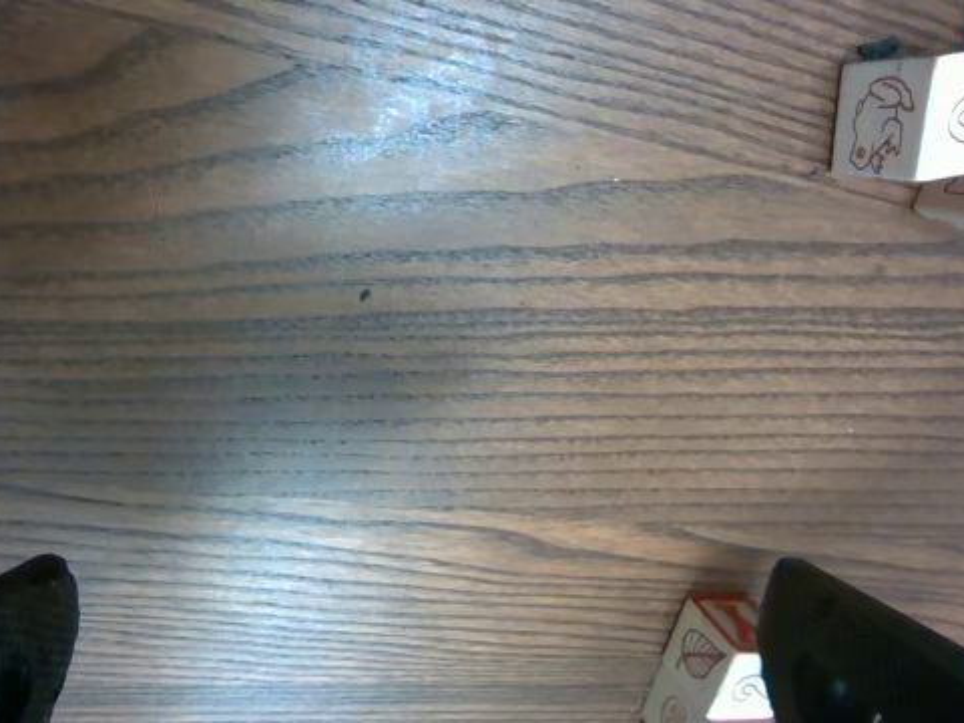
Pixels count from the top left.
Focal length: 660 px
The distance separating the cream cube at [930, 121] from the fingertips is 0.175 m.
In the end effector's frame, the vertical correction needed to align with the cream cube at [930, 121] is 0.055 m up.
